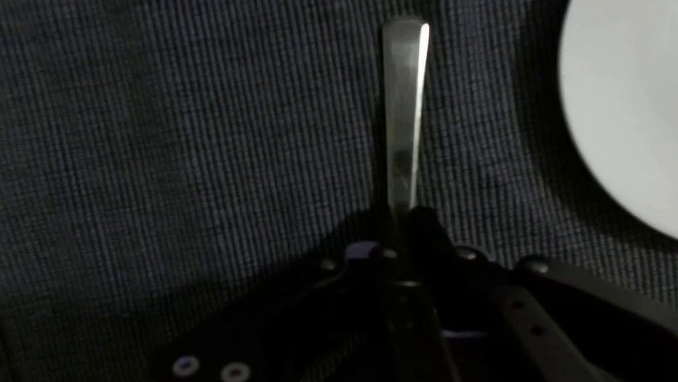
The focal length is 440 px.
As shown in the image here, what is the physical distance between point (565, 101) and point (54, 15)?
0.631ft

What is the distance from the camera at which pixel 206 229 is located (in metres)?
0.17

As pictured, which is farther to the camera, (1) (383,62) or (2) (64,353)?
(2) (64,353)

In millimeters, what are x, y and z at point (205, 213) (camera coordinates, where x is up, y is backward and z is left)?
(-9, -173, 53)

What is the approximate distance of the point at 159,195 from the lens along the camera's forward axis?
0.17 m

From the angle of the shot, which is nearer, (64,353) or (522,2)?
(522,2)

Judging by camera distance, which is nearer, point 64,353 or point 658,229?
point 658,229

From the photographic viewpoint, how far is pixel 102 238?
0.18 meters

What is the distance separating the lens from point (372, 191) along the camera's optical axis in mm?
171

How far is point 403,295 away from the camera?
0.10 metres

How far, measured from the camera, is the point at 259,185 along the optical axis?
17.3 cm

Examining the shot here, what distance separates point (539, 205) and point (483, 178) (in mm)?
24

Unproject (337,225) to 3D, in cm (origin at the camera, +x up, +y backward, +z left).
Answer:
(-1.4, -17.3, 0.1)

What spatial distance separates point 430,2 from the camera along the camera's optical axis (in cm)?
15.9

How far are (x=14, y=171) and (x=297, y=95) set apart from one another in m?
0.12

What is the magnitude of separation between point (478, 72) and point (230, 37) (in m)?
0.10

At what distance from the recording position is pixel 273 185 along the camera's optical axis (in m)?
0.17

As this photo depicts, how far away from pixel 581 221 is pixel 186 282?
0.514 ft

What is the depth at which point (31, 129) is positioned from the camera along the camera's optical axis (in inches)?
6.81

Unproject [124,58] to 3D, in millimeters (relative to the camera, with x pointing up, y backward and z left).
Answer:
(52, -167, 83)

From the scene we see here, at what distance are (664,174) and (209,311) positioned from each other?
0.585 ft
